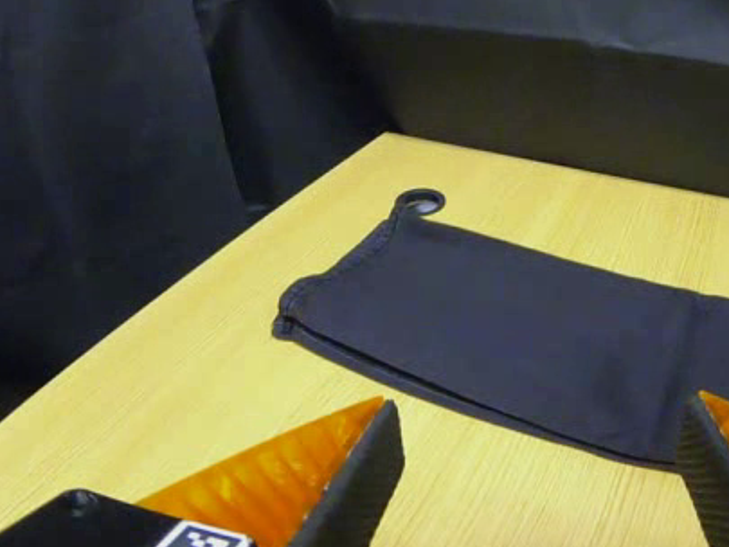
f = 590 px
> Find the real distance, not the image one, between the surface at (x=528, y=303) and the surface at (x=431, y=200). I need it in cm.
About 20.0 cm.
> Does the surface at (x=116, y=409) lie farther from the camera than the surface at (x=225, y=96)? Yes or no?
No.
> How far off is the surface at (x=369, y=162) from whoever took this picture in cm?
About 68.5 cm.
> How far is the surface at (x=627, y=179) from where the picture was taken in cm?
About 57.5 cm.
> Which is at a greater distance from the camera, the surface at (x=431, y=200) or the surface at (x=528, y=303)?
The surface at (x=431, y=200).
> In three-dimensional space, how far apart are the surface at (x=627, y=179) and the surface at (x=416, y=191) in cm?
About 23.4 cm.
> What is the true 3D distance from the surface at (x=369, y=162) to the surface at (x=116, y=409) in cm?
About 43.6 cm.
